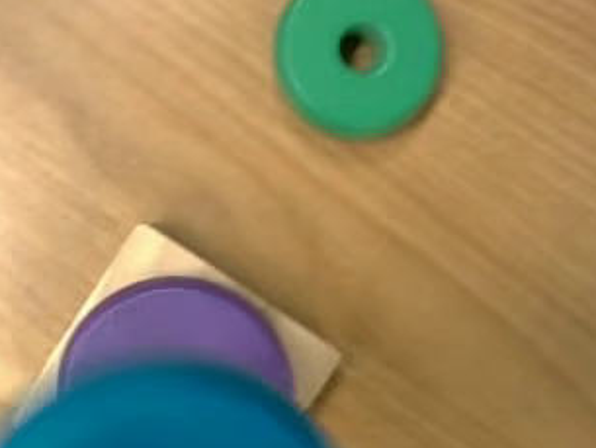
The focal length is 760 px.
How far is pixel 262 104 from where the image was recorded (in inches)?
11.07

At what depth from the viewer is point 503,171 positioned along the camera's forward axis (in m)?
0.29

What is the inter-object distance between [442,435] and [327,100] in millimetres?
132

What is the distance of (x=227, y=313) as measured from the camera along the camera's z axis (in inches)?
9.34

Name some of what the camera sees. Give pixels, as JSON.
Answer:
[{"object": "dark green ring", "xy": [313, 69]}]

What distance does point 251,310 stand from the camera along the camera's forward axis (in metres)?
0.24

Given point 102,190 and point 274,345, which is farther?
point 102,190

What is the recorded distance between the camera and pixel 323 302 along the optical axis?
28.2cm

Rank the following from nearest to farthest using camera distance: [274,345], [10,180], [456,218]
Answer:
[274,345]
[10,180]
[456,218]

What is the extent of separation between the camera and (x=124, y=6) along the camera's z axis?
276mm

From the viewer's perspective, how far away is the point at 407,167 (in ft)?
0.94

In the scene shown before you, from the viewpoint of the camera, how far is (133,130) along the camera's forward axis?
0.28 m

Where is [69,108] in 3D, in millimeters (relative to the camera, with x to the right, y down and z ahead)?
(-82, -41, 272)

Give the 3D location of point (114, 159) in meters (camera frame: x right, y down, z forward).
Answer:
(-0.066, -0.023, 0.274)

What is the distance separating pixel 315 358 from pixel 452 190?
83 mm

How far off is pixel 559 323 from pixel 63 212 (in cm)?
19.0

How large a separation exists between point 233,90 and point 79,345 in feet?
0.35

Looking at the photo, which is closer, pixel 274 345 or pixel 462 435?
pixel 274 345
